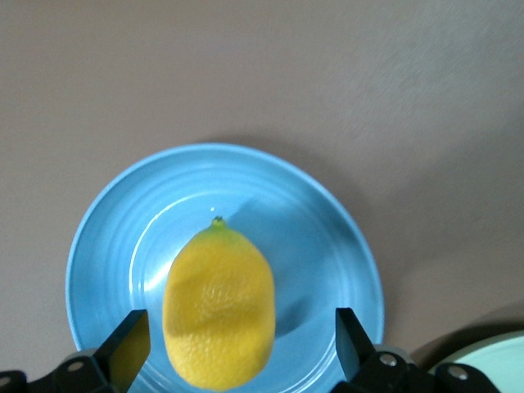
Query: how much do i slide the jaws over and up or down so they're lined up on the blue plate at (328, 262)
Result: right by 49 mm; up by 19 mm
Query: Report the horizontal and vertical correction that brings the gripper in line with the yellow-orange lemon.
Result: left by 10 mm; up by 13 mm
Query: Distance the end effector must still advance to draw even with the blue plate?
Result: 26 mm
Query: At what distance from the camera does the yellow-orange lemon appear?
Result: 143 mm
